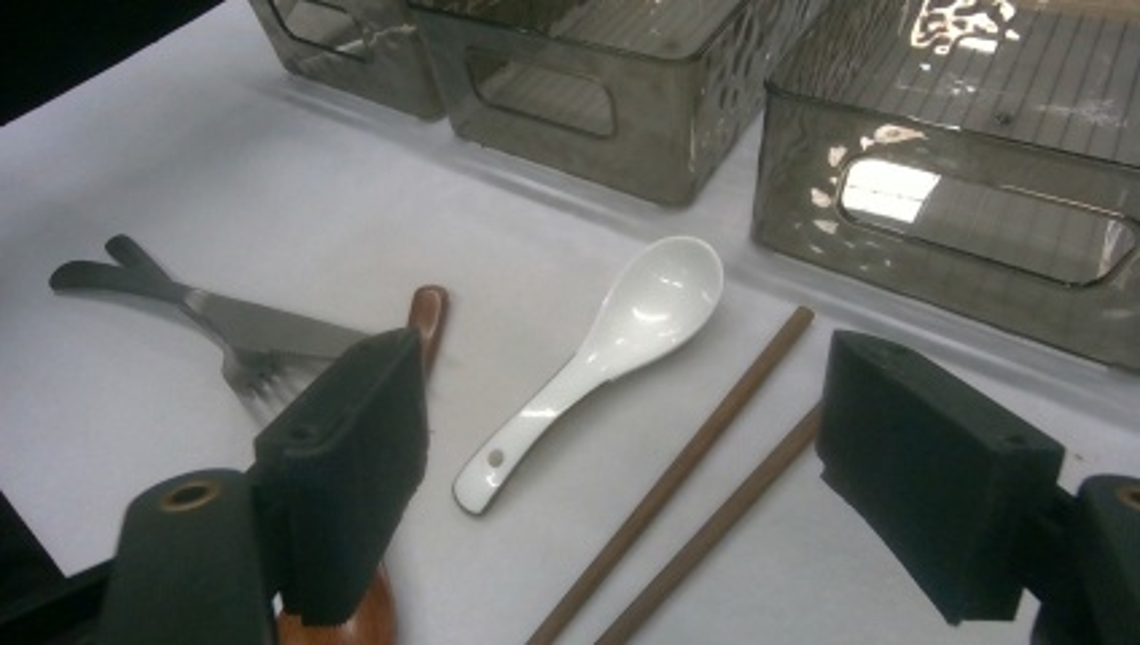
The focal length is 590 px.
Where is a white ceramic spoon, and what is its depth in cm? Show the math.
Location: (662, 296)
Opposite edges: (458, 501), (711, 248)
Span in pixels = √((711 − 458)² + (501 − 248)²) = 358 px
Real span ≈ 14.1 cm
Distance = focal length × real span / span in pixels = 590 × 14.1 / 358 = 23.2 cm
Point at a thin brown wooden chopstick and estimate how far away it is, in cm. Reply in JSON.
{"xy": [681, 466], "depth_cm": 20.4}
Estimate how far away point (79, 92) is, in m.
0.433
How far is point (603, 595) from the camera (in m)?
0.184
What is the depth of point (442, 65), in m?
0.297
